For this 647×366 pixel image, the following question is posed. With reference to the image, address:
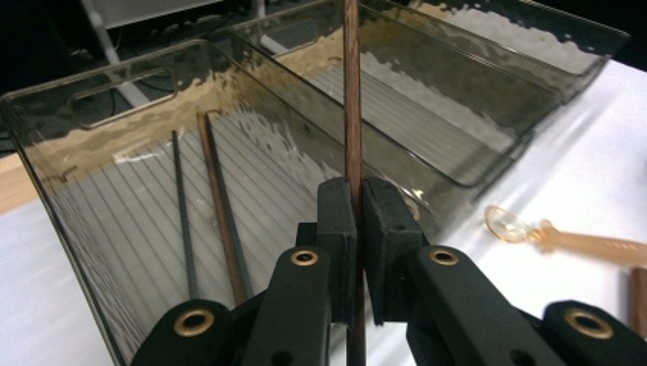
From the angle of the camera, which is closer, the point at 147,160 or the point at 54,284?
the point at 54,284

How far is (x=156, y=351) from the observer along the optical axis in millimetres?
51

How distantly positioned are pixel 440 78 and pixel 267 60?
0.178m

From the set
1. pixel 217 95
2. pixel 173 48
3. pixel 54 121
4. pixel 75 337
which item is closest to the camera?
pixel 75 337

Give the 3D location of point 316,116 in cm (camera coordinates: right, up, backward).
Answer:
(-0.6, 5.3, -26.7)

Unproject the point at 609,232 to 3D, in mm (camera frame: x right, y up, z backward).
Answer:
(239, -42, -275)

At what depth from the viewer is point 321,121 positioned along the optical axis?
0.266 metres

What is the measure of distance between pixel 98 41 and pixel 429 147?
1481 millimetres

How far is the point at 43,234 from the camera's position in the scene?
0.240 meters

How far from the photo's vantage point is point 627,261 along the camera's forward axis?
246mm

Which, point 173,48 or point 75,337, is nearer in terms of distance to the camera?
point 75,337

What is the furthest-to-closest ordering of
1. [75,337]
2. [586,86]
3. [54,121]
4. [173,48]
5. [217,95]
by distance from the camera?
1. [586,86]
2. [217,95]
3. [173,48]
4. [54,121]
5. [75,337]

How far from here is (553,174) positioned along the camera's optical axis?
31.5 centimetres

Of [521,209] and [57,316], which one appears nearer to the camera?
[57,316]

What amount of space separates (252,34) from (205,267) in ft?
0.751

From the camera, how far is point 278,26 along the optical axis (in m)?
0.344

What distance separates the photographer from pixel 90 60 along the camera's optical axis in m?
1.483

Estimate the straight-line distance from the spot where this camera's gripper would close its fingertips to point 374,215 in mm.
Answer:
26

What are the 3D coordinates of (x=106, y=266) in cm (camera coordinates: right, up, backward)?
(-14.8, -5.7, -22.3)

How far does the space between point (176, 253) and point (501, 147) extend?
30.6 cm

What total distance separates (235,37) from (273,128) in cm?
10.2

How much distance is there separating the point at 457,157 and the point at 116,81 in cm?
30.4

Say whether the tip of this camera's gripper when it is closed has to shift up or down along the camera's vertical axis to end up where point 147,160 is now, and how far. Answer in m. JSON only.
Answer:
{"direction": "up", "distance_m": 0.027}

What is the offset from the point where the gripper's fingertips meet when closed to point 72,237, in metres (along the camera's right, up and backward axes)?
(-0.137, -0.020, -0.053)

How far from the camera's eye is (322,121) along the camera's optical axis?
0.869ft

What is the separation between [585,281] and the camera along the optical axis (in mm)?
244

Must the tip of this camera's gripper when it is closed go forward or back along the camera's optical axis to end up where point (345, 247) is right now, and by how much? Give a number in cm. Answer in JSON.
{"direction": "back", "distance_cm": 3.6}
